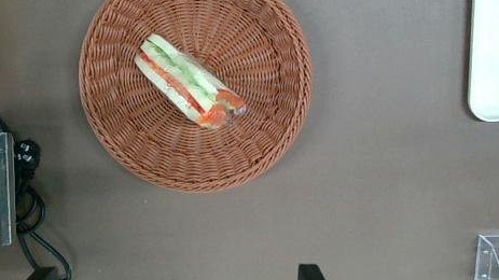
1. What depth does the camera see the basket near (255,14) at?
I'd say 54 cm.
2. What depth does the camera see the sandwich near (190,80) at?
I'd say 48 cm.
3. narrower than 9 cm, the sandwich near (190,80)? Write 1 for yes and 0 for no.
1
